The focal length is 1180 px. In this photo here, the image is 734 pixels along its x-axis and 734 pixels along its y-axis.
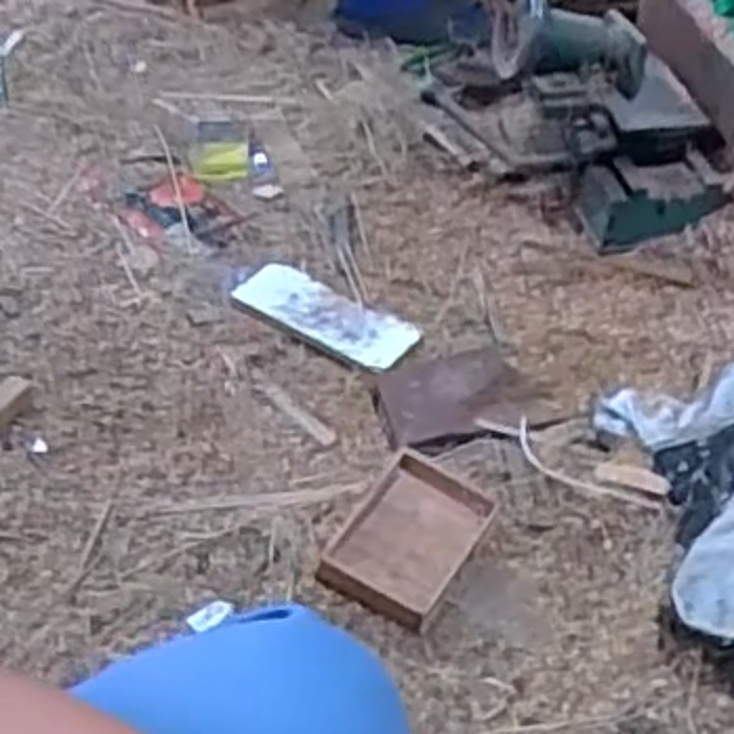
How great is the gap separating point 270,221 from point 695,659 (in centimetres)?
76.0

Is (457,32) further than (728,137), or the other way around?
(457,32)

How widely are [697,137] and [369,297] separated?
1.373 ft

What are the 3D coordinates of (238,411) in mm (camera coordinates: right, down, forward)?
(-135, 48, 1250)

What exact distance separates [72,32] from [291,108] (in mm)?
389

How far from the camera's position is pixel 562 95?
134.5 centimetres

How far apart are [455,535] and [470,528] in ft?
0.05

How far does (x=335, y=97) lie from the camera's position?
5.545 feet

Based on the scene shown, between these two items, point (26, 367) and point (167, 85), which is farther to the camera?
point (167, 85)

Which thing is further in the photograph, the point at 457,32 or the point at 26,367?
the point at 457,32

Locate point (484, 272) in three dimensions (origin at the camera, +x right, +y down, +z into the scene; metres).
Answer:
(0.141, -0.112, 1.417)

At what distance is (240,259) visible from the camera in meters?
1.44

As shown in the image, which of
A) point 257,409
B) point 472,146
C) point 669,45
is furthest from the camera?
point 472,146

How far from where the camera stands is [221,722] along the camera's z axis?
0.45 m

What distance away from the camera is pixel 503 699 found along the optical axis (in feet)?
3.34

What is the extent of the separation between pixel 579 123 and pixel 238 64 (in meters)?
0.63

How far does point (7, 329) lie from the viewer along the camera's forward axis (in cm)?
132.8

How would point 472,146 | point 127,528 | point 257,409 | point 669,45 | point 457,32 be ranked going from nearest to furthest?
point 127,528 < point 257,409 < point 669,45 < point 472,146 < point 457,32

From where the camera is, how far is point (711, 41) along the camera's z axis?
132.7 cm

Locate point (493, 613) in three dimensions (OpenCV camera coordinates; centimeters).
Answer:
(11.6, 22.7, 107.1)

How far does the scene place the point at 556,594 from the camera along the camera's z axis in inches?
43.34

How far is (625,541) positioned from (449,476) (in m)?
0.18

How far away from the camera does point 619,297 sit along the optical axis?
1.36 metres
